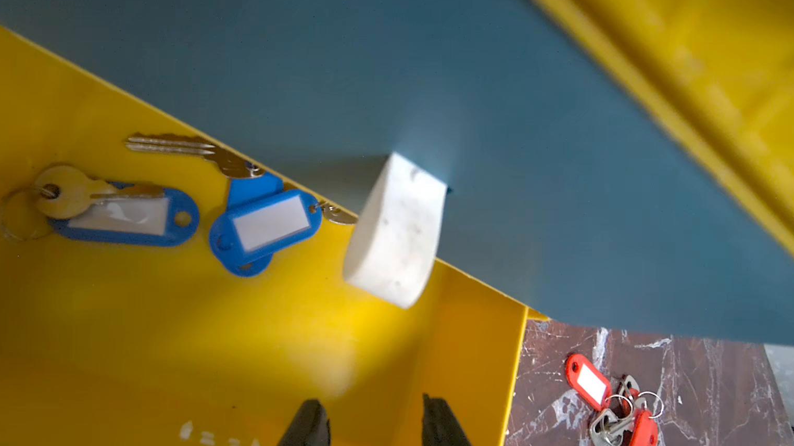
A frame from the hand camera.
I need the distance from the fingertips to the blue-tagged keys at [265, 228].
Approx. 87 mm
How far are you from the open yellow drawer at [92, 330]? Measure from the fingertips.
Approx. 106 mm
